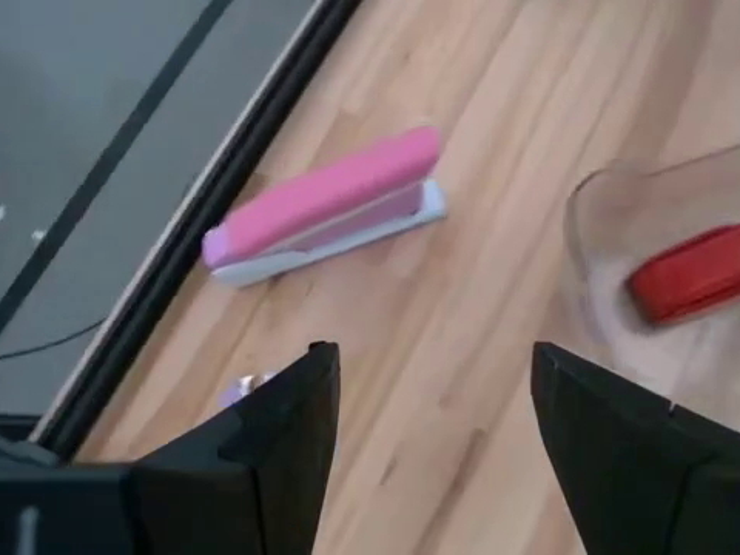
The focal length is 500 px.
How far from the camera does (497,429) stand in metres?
0.31

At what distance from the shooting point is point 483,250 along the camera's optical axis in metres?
0.35

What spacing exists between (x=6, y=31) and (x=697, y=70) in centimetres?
218.0

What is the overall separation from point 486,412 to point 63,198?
158.7 centimetres

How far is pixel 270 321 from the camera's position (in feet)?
1.19

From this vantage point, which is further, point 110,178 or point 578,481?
point 110,178

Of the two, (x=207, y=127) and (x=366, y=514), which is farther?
(x=207, y=127)

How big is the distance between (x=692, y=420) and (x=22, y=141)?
6.474 ft

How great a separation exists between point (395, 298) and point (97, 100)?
1.63m

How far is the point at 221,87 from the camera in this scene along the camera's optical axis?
1.52 metres

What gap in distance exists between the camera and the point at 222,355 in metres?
0.36

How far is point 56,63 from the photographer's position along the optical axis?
1689 millimetres

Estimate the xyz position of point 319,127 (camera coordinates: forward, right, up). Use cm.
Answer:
(40.4, -4.0, 12.1)

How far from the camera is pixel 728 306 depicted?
30.3 cm

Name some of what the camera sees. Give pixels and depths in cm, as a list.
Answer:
- pink stapler [324, 204]: 30.5 cm

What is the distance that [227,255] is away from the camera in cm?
33.3

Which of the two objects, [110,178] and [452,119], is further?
[110,178]

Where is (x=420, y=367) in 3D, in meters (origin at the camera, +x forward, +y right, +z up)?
(0.330, 0.034, -0.060)
